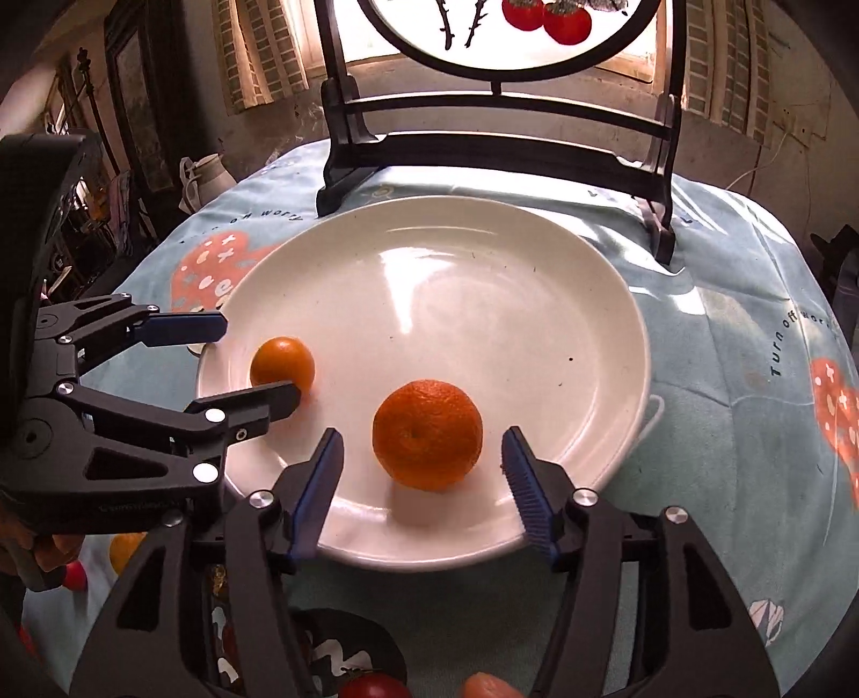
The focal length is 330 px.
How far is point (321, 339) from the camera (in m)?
0.202
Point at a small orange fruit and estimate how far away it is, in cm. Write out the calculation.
Pixel: (428, 427)
Opposite edges: (427, 379), (427, 490)
Apparent size = 490 − 379 = 111 px
True size ≈ 4.4 cm
Depth = focal length × true size ÷ apparent size = 330 × 4.4 ÷ 111 = 13.1 cm
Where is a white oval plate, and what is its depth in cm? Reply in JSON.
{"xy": [481, 296], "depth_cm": 21.0}
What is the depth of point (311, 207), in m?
0.334
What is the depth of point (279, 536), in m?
0.064
